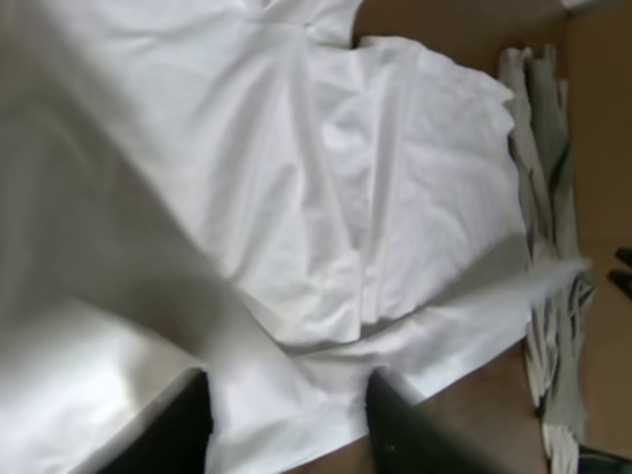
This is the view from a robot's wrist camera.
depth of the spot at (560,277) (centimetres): 62.0
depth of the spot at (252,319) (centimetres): 25.6
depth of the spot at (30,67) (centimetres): 17.3
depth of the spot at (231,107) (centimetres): 24.9
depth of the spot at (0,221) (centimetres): 16.3
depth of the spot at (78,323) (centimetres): 17.9
